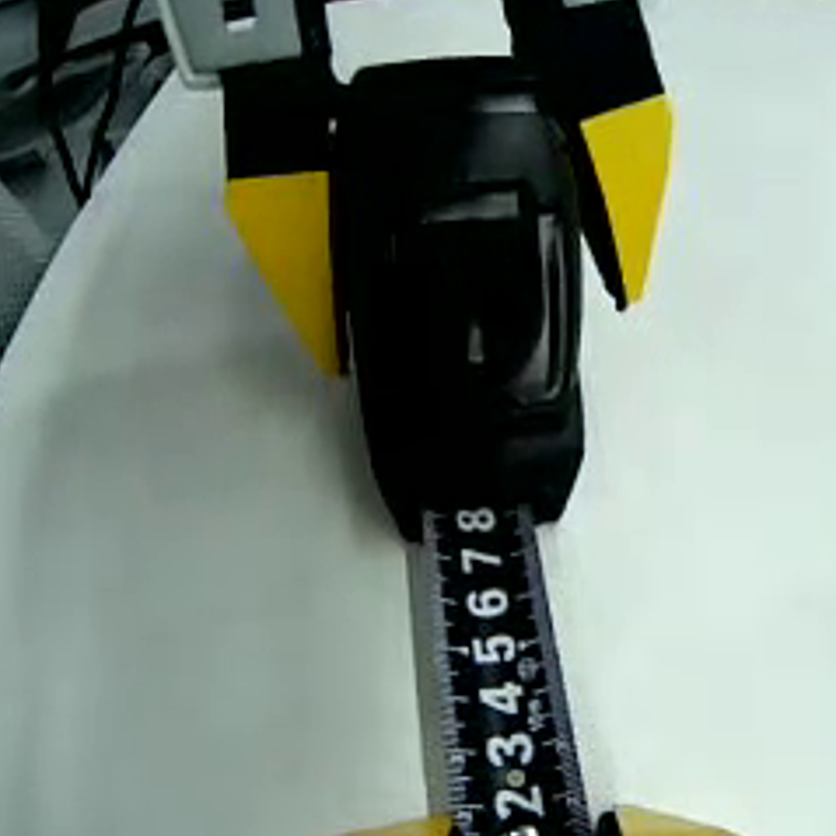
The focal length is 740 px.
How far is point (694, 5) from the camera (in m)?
0.41
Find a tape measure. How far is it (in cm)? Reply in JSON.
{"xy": [501, 697], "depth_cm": 13.1}
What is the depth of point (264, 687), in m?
0.14
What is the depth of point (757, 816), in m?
0.12
